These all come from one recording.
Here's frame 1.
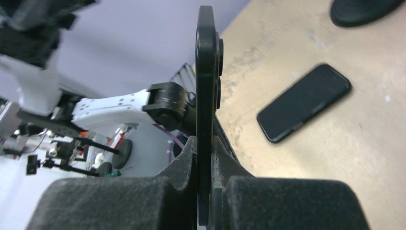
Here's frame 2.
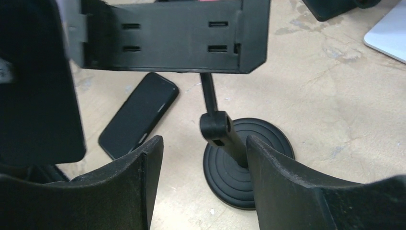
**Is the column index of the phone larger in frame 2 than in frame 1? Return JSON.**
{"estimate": "no"}

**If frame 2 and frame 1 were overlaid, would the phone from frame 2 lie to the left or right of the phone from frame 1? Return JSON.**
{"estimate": "left"}

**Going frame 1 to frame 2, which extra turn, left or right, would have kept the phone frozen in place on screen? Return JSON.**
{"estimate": "left"}

